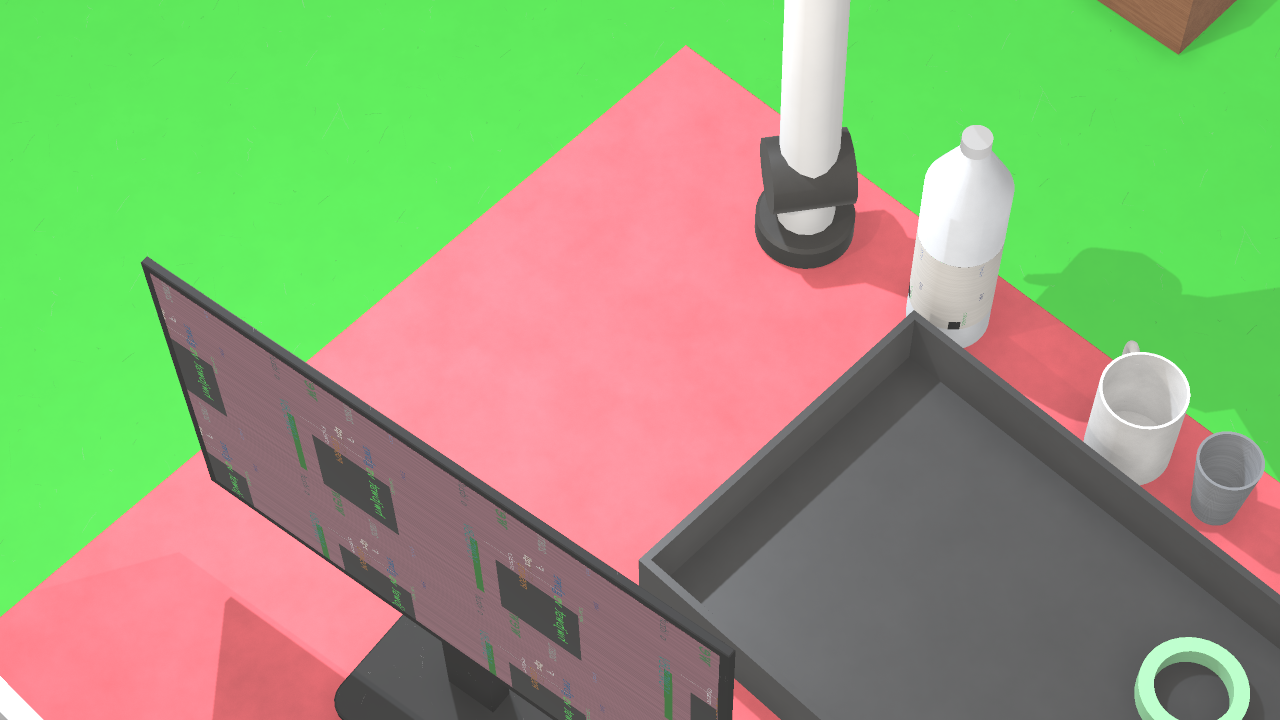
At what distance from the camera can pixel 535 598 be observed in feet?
6.778

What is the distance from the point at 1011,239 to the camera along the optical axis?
3732 mm

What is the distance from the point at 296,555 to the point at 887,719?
0.608 meters

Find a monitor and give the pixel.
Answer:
(430, 549)

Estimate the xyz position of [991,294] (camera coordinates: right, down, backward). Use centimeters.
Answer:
(36.0, -6.7, -256.8)

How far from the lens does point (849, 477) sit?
2541 mm

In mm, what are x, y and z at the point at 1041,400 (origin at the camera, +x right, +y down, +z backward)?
(415, 42, -2589)

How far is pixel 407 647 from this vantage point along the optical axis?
2439 millimetres

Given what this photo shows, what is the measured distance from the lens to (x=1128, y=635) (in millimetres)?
2444

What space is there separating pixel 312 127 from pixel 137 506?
4.642 ft

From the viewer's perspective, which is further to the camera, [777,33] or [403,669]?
[777,33]

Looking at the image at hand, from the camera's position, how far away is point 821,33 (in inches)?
94.40

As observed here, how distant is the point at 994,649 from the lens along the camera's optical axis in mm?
2438

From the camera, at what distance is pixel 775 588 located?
247.6 cm

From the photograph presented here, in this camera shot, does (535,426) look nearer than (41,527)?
Yes

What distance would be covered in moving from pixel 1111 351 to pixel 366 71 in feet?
4.025

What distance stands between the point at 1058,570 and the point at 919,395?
239mm

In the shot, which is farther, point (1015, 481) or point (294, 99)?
point (294, 99)
